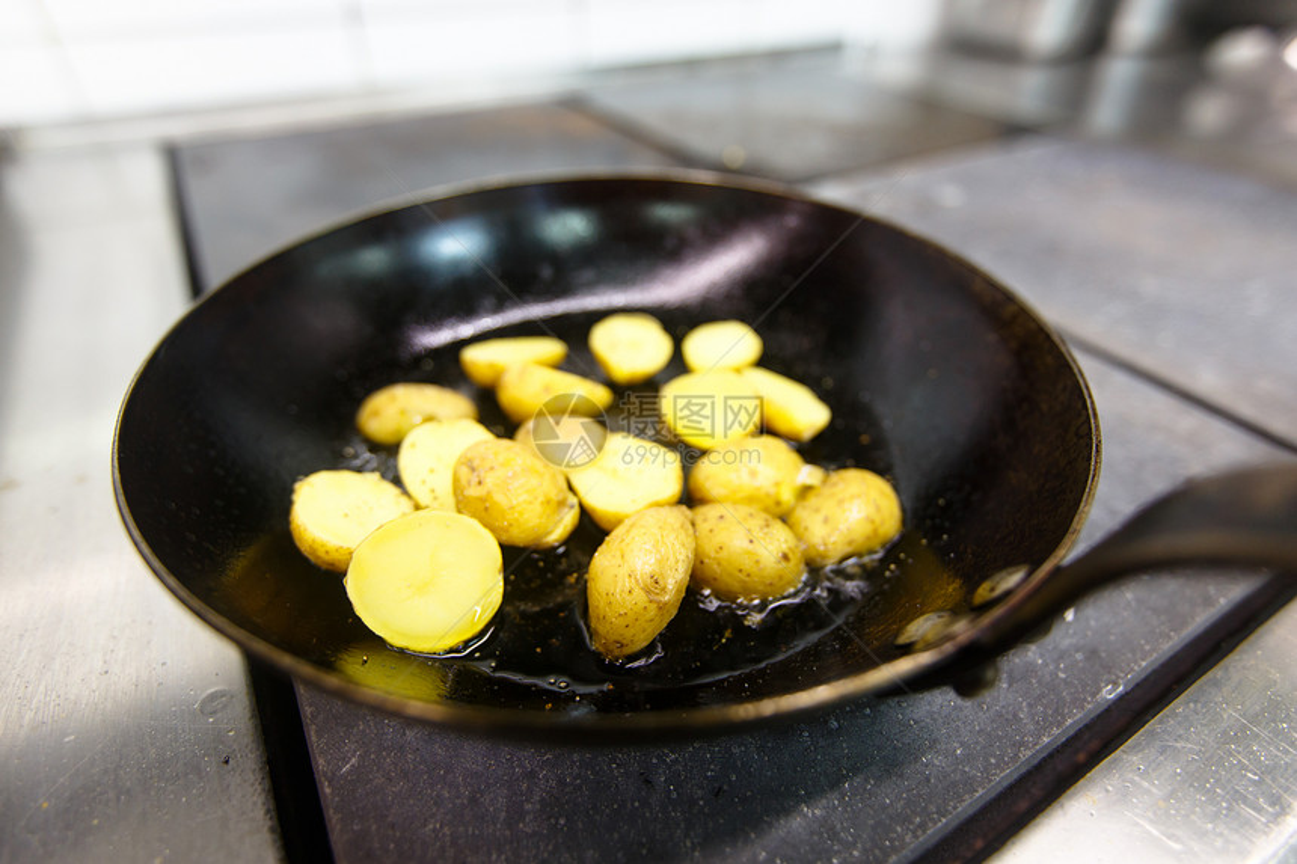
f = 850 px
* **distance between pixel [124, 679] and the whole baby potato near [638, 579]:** 168 mm.
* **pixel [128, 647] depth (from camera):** 280 mm.
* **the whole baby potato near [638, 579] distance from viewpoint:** 258 mm.
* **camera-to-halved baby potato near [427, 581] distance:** 263 mm.
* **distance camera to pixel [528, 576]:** 291 mm.
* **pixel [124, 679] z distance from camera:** 271 mm.
